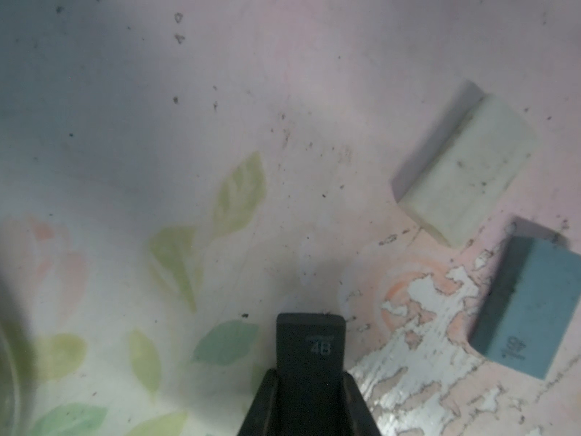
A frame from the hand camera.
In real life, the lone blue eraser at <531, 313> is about 4.4 cm long.
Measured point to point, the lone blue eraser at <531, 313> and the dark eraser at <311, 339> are 7.8 cm apart.
